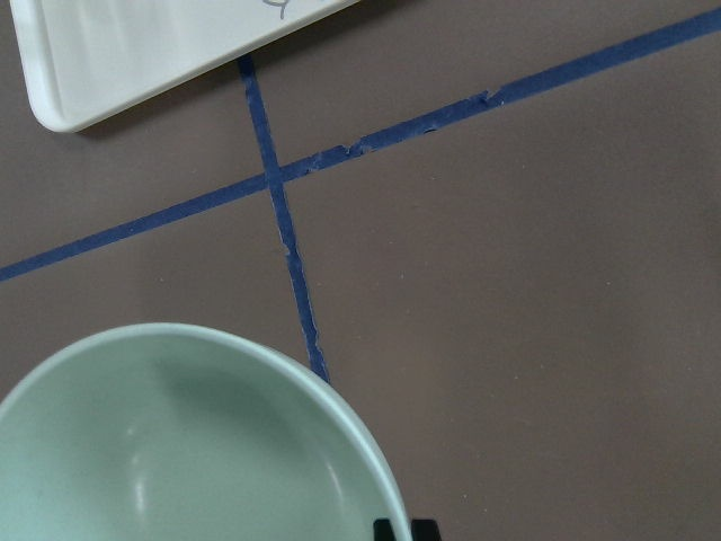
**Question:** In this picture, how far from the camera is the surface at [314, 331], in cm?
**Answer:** Roughly 31.1 cm.

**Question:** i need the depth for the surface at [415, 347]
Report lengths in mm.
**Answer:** Maybe 290 mm.

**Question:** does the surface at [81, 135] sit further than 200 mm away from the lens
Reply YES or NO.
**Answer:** YES

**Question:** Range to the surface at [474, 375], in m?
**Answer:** It's about 0.279 m away.

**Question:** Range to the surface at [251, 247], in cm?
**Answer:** 32.4 cm, roughly.

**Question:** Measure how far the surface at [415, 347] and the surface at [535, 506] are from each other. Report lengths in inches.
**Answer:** It's about 4.0 in.

